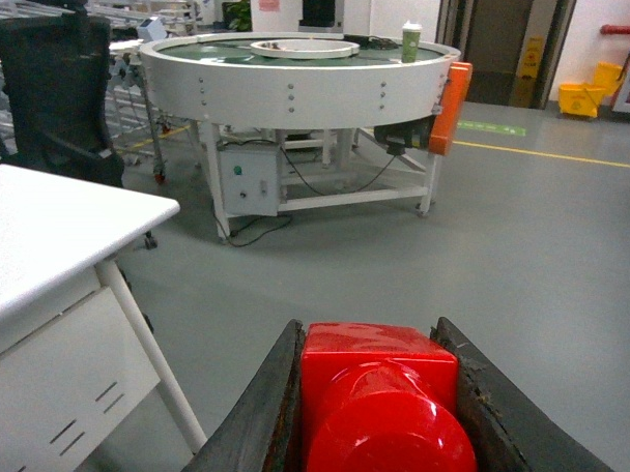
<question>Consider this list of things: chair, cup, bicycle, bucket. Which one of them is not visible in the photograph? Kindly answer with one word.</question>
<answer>Bicycle</answer>
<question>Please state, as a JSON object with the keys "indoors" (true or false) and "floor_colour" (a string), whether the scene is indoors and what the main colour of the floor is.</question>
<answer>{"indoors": true, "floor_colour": "grey"}</answer>
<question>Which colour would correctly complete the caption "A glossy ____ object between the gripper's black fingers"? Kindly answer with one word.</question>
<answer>Red</answer>
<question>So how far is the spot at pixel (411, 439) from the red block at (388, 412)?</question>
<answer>0.2 inches</answer>
